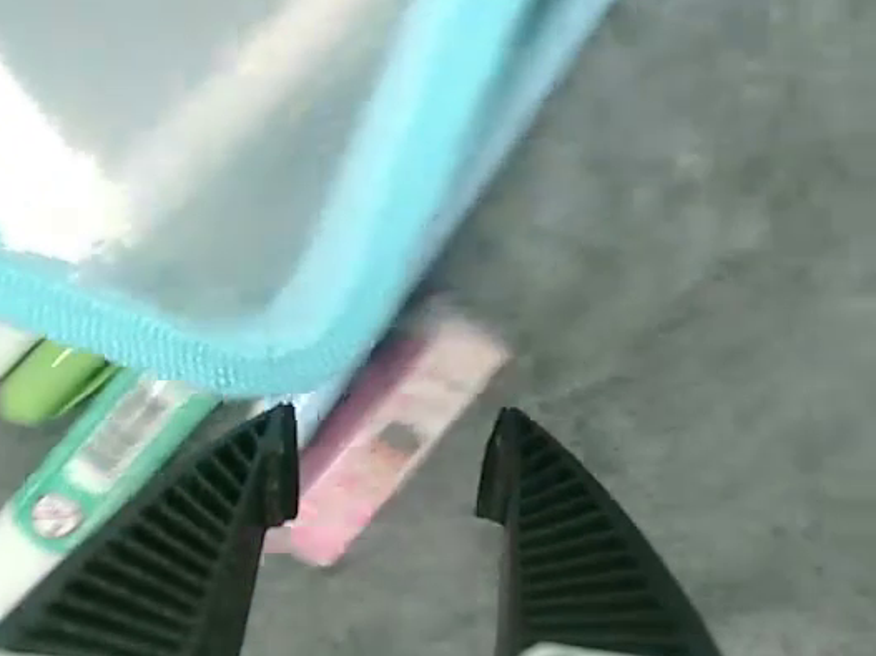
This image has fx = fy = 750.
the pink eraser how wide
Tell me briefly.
Close to 2.1 centimetres.

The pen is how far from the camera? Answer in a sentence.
Its depth is about 15.0 centimetres.

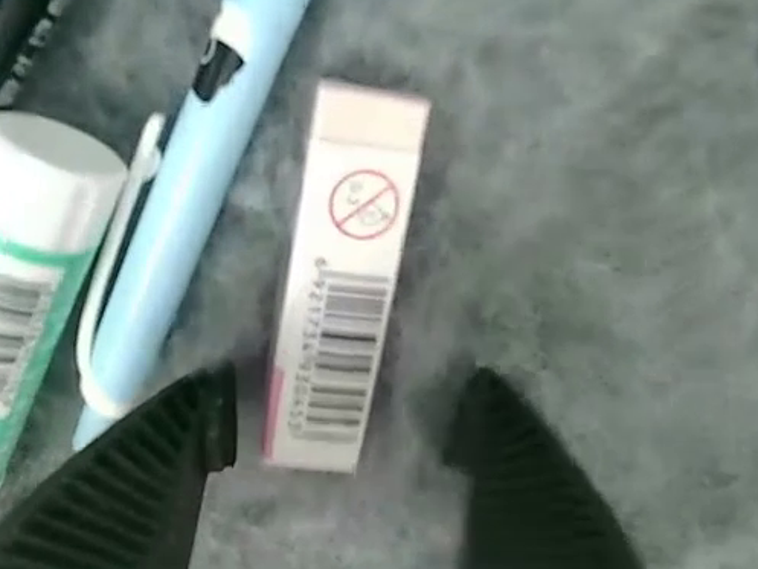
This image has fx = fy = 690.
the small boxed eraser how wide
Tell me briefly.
Close to 1.7 centimetres.

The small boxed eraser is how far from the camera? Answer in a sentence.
Its depth is about 10.8 centimetres.

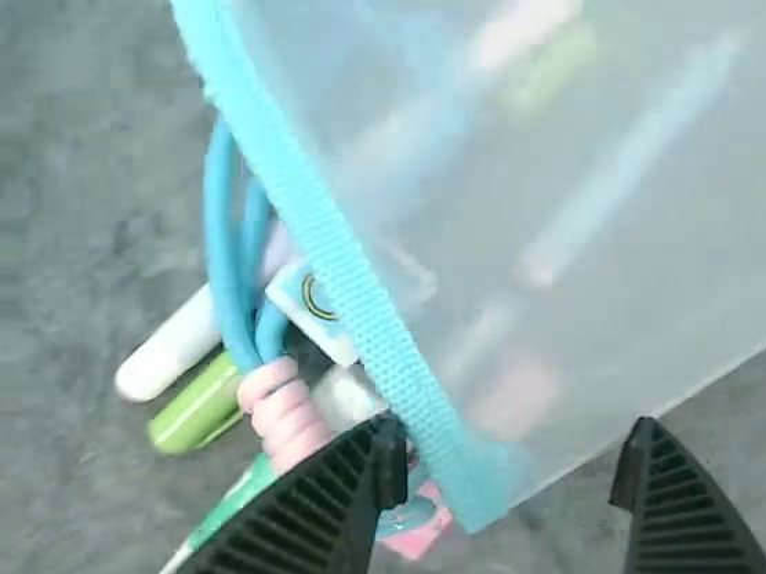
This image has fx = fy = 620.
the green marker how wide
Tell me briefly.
Close to 1.4 centimetres.

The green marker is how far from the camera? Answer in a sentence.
Its depth is about 14.9 centimetres.

